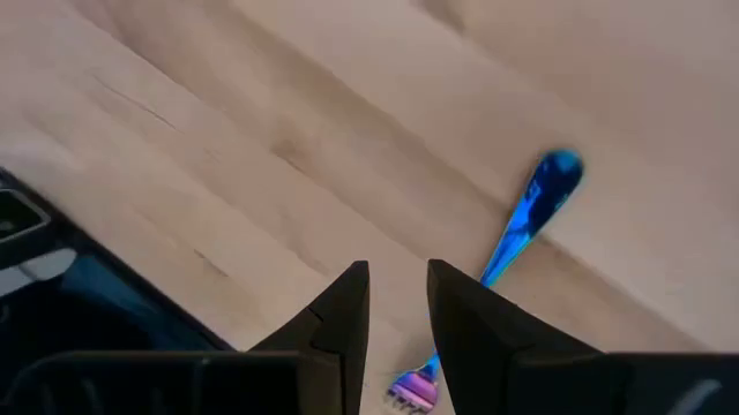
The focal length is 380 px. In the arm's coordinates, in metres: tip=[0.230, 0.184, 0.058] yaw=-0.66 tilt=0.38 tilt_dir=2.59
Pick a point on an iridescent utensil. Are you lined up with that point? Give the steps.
Iridescent utensil: pixel (558, 173)
Spot straight below the gripper: (446, 196)
Offset right in the image ≈ 0.042 m
Offset up in the image ≈ 0.016 m
Image right, in the arm's axes = (cos(yaw), sin(yaw)) = (cos(-0.66), sin(-0.66)) = (0.790, -0.613)
Image up, in the arm's axes = (-sin(yaw), cos(yaw)) = (0.613, 0.790)
Move = offset right × image right + offset up × image up = 0.042 × (0.790, -0.613) + 0.016 × (0.613, 0.790) = (0.043, -0.013) m
Goal = tip + move = (0.230, 0.184) + (0.043, -0.013) = (0.273, 0.171) m
Length of the move = √(0.043² + (-0.013)²) = 0.045 m
Lined up (within 0.02 m)? 0.045 ≥ 0.02, so no
